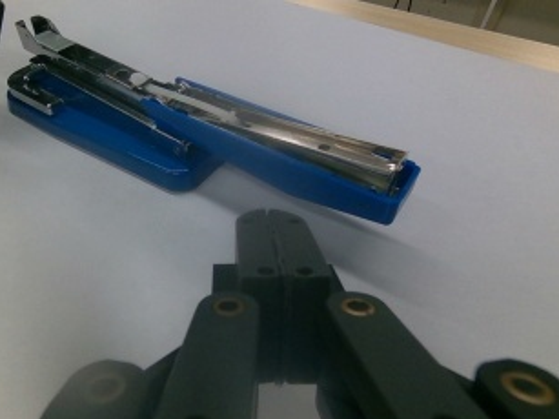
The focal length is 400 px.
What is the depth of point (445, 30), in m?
0.343
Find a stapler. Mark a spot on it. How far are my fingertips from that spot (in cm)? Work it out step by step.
Where the fingertips would meet: at (263, 241), depth: about 11.2 cm
Stapler: at (166, 130), depth: about 17.5 cm
Ahead = object depth - fingertip depth = 17.5 - 11.2 = 6.3 cm
Right of the fingertips: about -3.8 cm
Down from the fingertips: about -4.5 cm
Distance = sqrt(ahead^2 + right^2 + down^2) = sqrt(6.3^2 + (-3.8)^2 + (-4.5)^2) = 8.6 cm
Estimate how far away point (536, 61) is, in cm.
30.5
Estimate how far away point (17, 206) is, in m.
0.173
